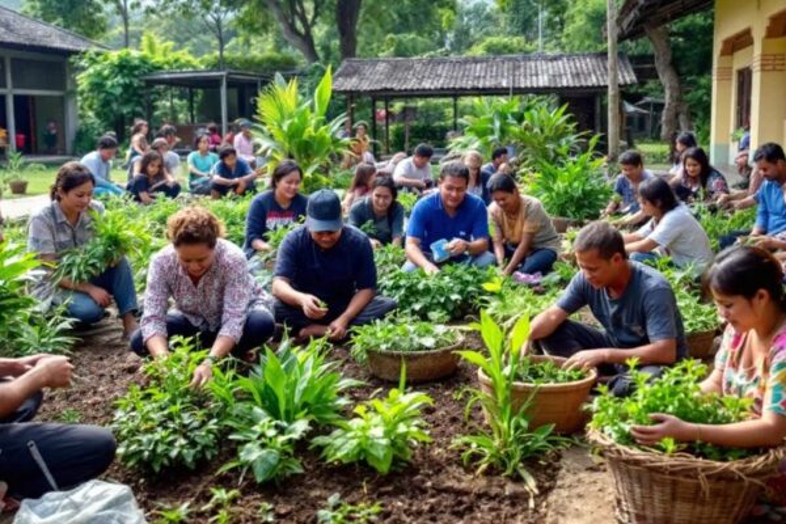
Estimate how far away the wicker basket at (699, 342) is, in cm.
508.2
